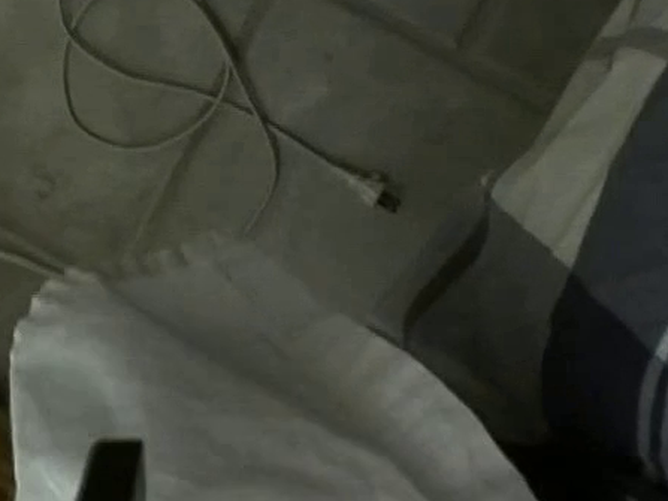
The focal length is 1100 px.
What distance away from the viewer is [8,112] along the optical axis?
36.09 inches

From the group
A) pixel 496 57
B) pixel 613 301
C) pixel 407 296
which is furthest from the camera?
pixel 496 57

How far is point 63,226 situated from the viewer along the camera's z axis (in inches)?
36.79

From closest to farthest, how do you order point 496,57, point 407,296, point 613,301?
point 613,301 → point 407,296 → point 496,57

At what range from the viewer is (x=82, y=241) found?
3.067 ft

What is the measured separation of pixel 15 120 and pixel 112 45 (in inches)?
4.28

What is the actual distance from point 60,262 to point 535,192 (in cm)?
61.8

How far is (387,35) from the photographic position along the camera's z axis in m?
0.859

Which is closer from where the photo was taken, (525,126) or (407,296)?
(407,296)

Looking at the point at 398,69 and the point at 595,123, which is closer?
the point at 595,123

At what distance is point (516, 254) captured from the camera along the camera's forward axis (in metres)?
0.413

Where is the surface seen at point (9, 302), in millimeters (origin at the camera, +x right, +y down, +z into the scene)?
(-290, 47, 959)

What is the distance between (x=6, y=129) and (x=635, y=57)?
0.661 m

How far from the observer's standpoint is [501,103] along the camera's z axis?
33.88 inches

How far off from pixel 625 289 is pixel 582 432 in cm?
5.1

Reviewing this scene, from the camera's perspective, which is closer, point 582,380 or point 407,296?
point 582,380

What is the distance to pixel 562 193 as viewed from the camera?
1.286 feet

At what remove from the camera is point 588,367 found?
357 millimetres

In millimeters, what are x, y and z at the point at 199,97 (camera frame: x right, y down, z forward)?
(-110, -122, 891)

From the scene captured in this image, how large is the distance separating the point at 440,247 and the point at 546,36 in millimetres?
409

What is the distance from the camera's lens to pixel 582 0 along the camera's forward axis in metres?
0.835

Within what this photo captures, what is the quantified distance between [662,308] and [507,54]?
547 millimetres

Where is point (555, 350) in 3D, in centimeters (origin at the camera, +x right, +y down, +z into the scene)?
(7.4, 3.4, 37.5)
